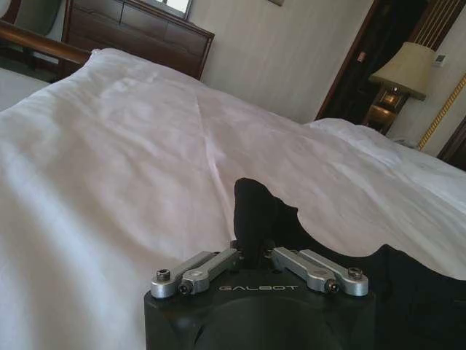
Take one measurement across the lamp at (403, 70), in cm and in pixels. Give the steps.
Real size ≈ 32.6 cm
Opposite edges: (397, 88), (414, 43)
Size in the image = sqrt((414 - 397)^2 + (88 - 43)^2) = 48 px
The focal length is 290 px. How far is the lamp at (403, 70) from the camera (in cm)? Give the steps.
Depth = focal length * real size / size in the image = 290 * 32.6 / 48 = 197.0 cm
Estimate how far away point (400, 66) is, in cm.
206.3
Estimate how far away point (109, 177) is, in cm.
31.2
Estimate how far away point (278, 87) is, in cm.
331.7
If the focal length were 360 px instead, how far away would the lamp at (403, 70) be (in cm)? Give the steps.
Depth = focal length * real size / size in the image = 360 * 32.6 / 48 = 244.5 cm
